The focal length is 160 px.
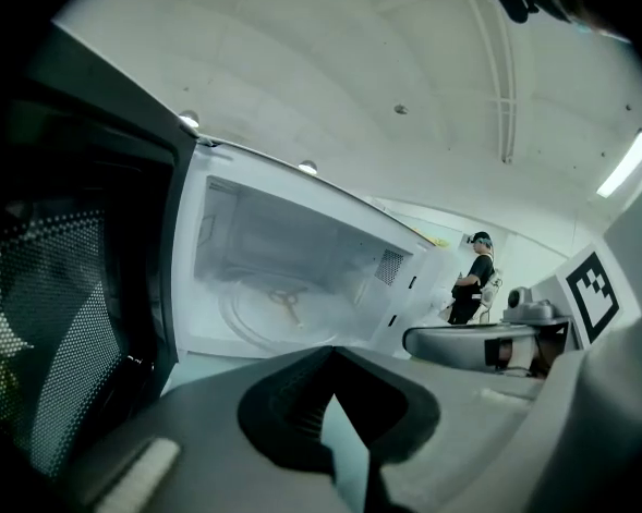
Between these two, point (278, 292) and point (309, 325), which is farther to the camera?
point (278, 292)

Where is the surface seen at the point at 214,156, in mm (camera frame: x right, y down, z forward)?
(-91, -86, 117)

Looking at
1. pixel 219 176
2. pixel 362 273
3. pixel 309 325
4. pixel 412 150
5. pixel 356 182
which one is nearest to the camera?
pixel 219 176

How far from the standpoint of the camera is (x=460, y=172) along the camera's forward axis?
2.277 meters

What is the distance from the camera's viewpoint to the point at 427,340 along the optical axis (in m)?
0.096

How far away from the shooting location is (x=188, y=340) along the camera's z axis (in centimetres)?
15.3

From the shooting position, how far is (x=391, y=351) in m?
0.259

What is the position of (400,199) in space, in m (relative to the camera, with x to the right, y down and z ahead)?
(1.597, -1.168, 3.051)

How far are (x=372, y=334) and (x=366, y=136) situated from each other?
4.058m

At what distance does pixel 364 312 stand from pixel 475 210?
3.273 meters

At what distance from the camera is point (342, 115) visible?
2720mm

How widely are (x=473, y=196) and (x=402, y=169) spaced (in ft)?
4.894

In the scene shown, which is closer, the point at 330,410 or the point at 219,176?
the point at 219,176

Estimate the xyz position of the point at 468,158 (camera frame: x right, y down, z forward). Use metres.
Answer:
(2.686, -1.878, 2.161)

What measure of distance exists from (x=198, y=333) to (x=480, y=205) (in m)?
3.570

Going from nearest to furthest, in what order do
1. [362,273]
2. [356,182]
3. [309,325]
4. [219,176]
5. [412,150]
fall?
[219,176] < [309,325] < [362,273] < [412,150] < [356,182]

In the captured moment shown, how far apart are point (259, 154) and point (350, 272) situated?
29.3 centimetres

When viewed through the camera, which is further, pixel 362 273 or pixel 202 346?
pixel 362 273

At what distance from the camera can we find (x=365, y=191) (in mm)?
3546

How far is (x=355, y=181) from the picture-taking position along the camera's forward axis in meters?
3.672

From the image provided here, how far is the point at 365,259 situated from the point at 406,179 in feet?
11.430

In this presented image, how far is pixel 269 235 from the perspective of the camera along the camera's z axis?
1.339ft

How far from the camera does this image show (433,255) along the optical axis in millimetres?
236
